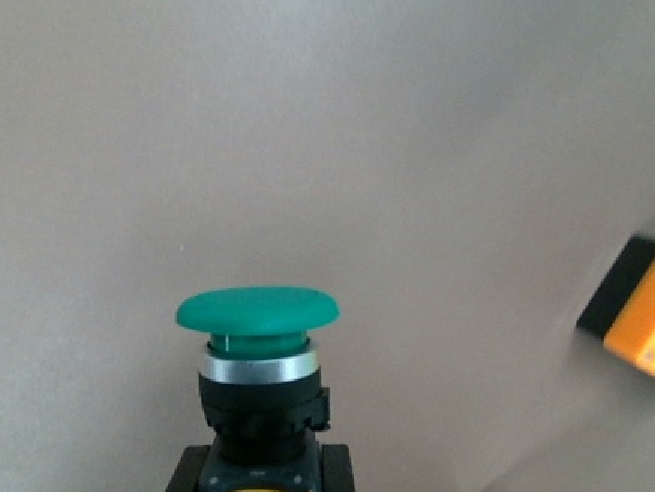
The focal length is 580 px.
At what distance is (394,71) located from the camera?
33.8 centimetres

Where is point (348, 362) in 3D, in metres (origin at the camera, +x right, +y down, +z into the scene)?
(0.013, 0.073, 0.366)

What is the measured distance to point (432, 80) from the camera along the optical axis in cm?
34.1

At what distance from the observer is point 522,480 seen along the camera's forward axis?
1.302 ft

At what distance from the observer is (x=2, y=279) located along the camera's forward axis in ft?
1.083

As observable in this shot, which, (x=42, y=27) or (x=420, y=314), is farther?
(x=420, y=314)

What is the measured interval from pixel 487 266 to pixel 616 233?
3.38 inches

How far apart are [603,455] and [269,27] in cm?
35.5

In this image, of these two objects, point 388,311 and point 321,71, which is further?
point 388,311

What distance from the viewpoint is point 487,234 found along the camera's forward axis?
0.363 m

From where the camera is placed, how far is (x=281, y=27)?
32.5 cm

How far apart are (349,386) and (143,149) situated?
0.192 meters

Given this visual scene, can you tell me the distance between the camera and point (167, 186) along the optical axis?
1.092 ft

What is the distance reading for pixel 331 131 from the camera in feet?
1.113

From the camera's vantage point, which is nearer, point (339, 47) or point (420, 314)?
point (339, 47)

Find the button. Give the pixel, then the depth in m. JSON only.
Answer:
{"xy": [258, 336], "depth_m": 0.131}

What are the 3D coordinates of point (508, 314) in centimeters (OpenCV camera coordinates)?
(11.6, 4.4, 37.4)

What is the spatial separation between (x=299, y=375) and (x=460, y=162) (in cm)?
25.1
